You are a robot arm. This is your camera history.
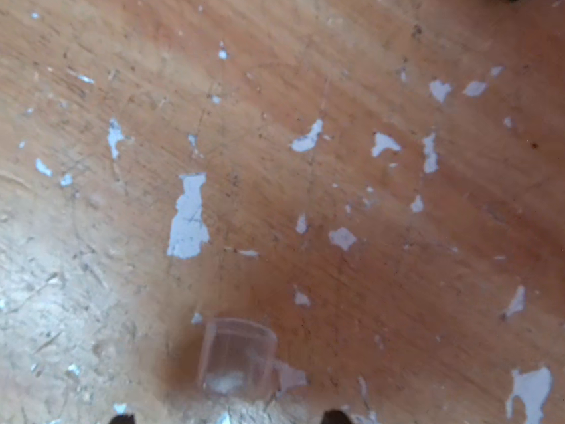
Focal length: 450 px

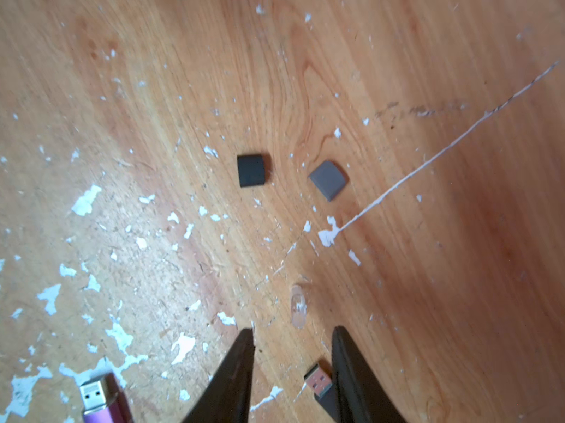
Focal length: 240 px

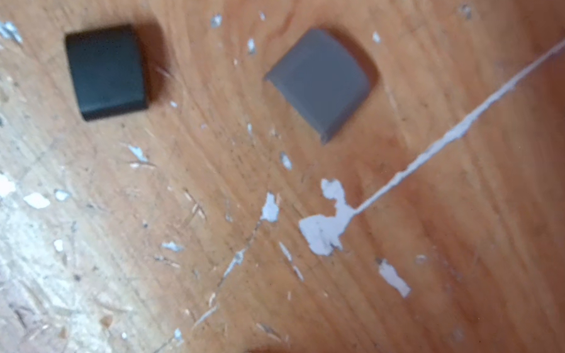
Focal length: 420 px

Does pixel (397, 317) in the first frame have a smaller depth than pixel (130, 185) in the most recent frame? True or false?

False.

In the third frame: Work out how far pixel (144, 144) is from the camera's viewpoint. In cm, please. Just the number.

9.5

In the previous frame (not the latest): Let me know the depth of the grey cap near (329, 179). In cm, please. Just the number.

13.8

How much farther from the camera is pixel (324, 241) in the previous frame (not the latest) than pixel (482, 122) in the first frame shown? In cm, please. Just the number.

3.3

